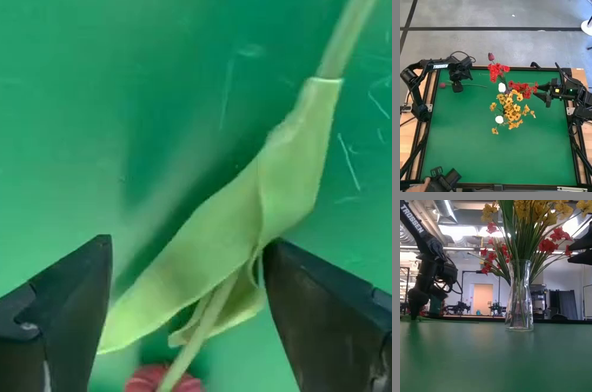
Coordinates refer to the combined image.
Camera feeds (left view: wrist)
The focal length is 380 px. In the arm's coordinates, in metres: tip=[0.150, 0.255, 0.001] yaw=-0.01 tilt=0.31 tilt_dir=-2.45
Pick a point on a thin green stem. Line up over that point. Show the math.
Thin green stem: at (350, 21)
Spot straight below the gripper: (192, 250)
Offset right in the image: about 0.029 m
Offset up in the image: about 0.061 m
Image right, in the arm's axes = (cos(yaw), sin(yaw)) = (cos(-0.01), sin(-0.01)) = (1.000, -0.010)
Image up, in the arm's axes = (-sin(yaw), cos(yaw)) = (0.010, 1.000)
Move = offset right * image right + offset up * image up = 0.029 * (1.000, -0.010) + 0.061 * (0.010, 1.000) = (0.030, 0.061) m
Goal = tip + move = (0.150, 0.255) + (0.030, 0.061) = (0.180, 0.316) m
Distance to move = sqrt(0.030^2 + 0.061^2) = 0.068 m
Lined up before moving (within 0.02 m)? 0.068 >= 0.02, so no
